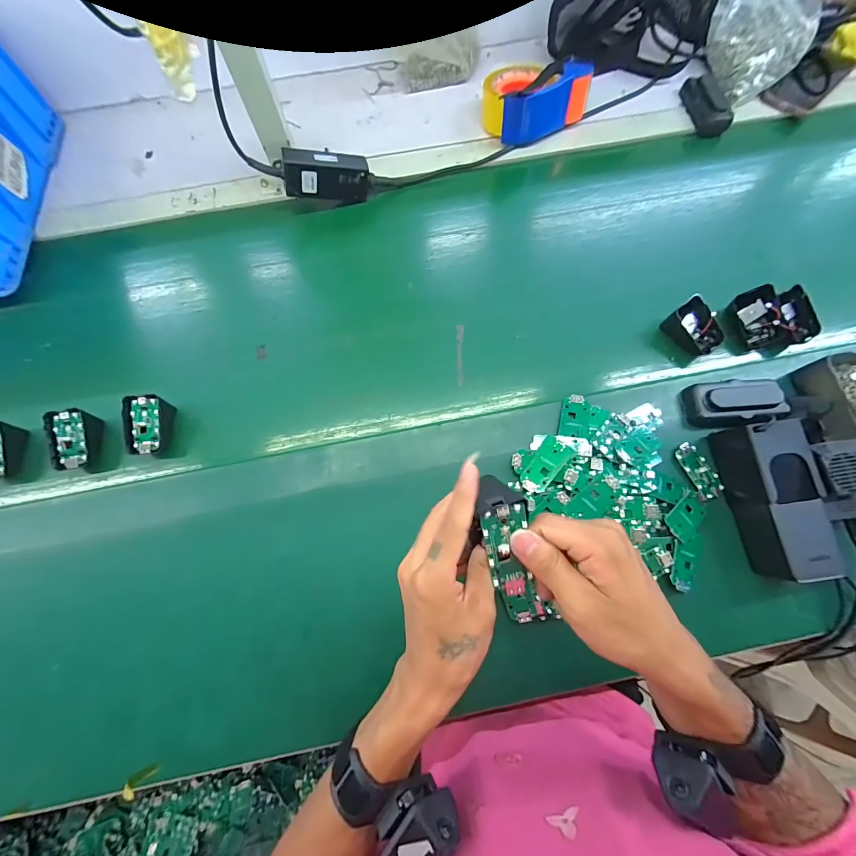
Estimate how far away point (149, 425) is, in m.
0.41
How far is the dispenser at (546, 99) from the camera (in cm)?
55.9
